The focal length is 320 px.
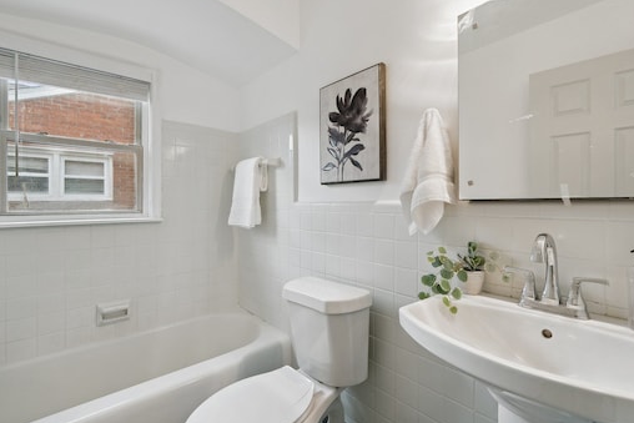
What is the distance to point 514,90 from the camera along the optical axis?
949 millimetres

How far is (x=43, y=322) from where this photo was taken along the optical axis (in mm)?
1855

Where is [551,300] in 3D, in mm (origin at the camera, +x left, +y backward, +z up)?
(-663, -862, -249)

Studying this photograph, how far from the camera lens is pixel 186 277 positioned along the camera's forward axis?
2.30 metres

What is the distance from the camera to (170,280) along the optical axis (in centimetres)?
224

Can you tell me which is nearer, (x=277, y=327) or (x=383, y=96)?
(x=383, y=96)

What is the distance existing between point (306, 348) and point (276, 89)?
1543 mm

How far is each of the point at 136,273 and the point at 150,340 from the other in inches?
16.7

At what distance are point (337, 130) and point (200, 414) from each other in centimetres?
130

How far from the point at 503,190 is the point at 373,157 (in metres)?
0.57

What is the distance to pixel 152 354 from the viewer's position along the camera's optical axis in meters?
2.13

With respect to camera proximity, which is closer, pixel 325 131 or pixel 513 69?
pixel 513 69

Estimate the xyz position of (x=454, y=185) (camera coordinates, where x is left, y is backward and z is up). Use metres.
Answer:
(-0.51, -1.13, 0.10)

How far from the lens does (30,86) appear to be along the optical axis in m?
1.84

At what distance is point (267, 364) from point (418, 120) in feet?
4.81

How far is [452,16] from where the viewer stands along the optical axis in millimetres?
1102

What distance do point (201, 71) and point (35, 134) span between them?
103 cm

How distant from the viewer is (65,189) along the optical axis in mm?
1988

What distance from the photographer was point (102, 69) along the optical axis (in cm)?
198

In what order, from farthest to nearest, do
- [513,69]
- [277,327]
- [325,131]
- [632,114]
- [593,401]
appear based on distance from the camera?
[277,327] → [325,131] → [513,69] → [632,114] → [593,401]

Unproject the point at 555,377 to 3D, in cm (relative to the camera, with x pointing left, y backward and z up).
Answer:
(-41, -53, -28)

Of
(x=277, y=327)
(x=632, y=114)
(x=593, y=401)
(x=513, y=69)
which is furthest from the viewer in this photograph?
(x=277, y=327)
